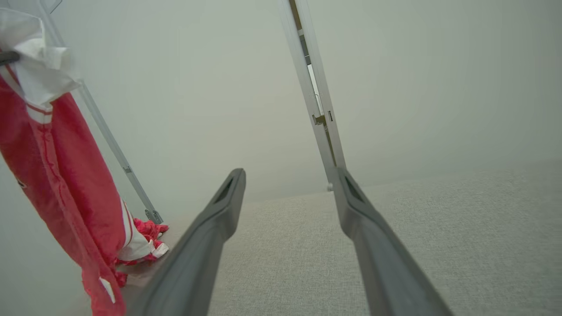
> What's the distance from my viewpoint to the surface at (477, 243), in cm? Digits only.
25.9
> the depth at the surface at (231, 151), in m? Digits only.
0.882
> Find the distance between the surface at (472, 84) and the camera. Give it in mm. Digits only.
565
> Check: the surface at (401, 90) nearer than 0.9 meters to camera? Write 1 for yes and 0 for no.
1
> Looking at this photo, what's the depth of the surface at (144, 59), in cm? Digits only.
84.1
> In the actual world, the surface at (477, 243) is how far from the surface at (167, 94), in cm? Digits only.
100.3
